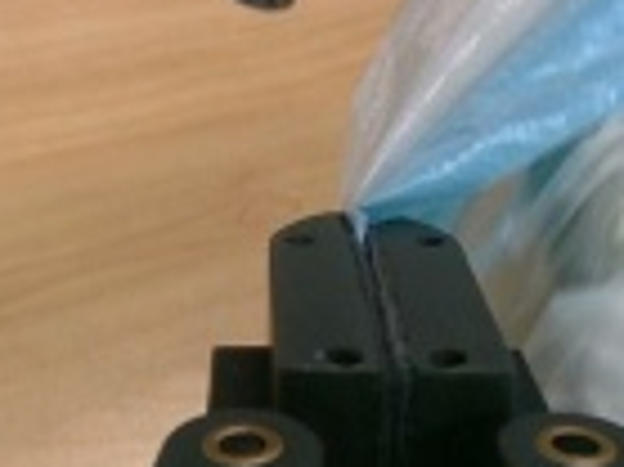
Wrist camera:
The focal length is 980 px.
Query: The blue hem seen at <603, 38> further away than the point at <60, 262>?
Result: No.
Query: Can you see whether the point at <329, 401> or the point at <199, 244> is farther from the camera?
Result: The point at <199, 244>.
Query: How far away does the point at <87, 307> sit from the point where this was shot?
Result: Close to 0.316m.
